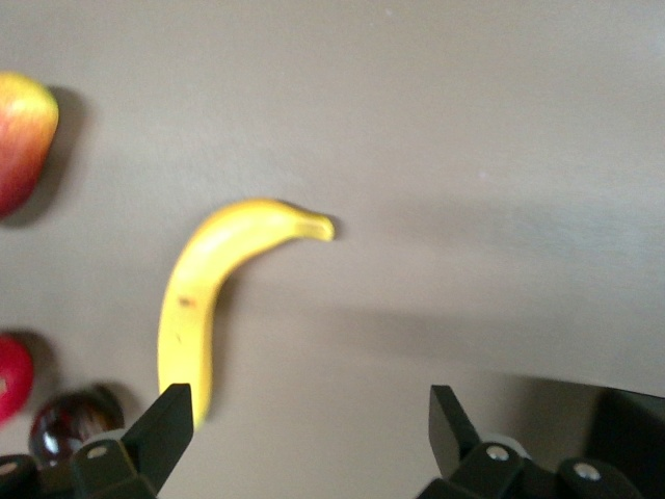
Input: From the camera's view, if the gripper moved a little leftward, would the space between it and the banana get larger or smaller?
Output: Smaller
Input: To slide the red round fruit seen at (8, 374) away from the centre of the photo, which side of it should I push, right or left?
Output: Right
Input: Numbering them 1 and 2 from the right in this photo, which gets number 1, the red round fruit seen at (8, 374) or the banana?
Output: The banana
Input: Would the centre of the photo get closer to the dark round fruit seen at (73, 422) if the dark round fruit seen at (73, 422) were nudged slightly rightward?
Output: Yes
Input: To shove the dark round fruit seen at (73, 422) toward the middle of the image, which side of it do you press on, right or left?
Output: Left
Input: If the screen darkens row by row starting at the bottom, which of the dark round fruit seen at (73, 422) or the banana goes dark first?
Output: The dark round fruit
